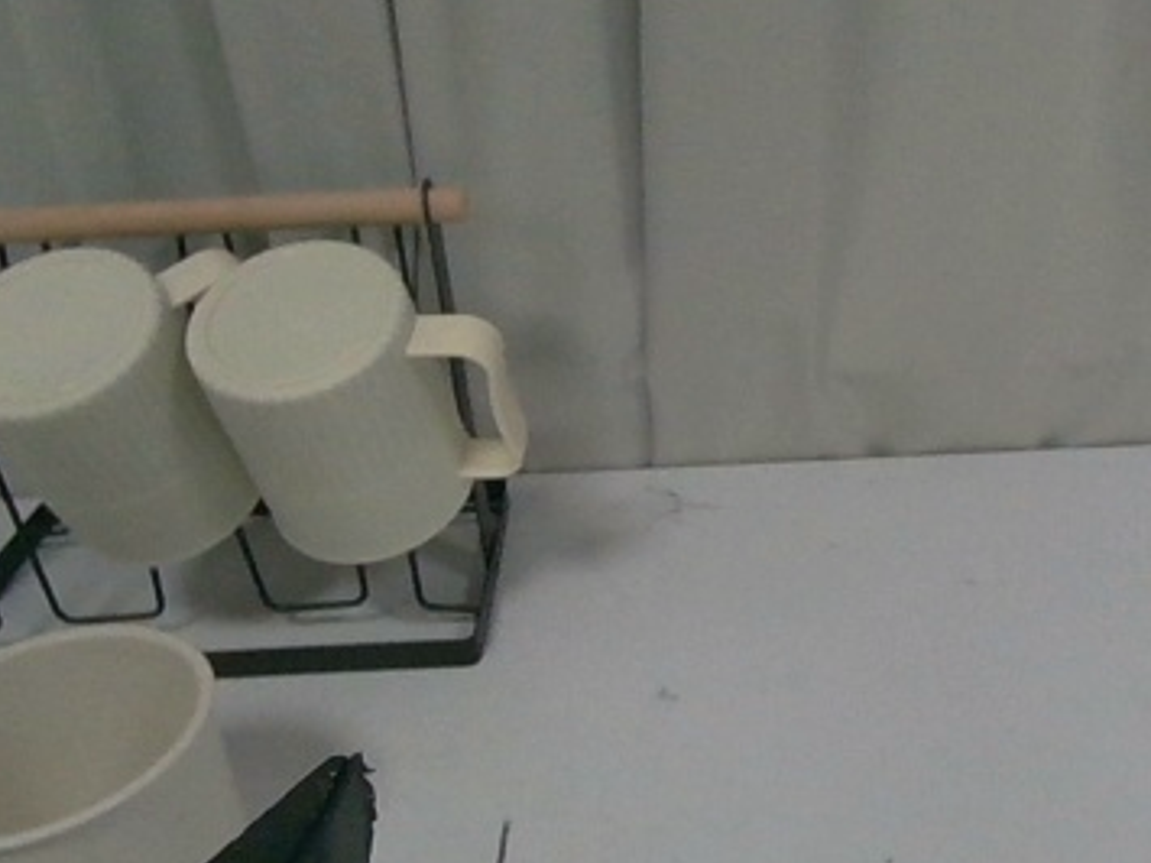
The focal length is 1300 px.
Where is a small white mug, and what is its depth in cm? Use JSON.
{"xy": [66, 368], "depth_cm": 41.4}
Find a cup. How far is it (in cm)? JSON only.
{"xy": [50, 790], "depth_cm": 41.1}
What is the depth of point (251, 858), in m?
0.084
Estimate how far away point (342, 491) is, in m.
0.450
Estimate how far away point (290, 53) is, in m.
0.499
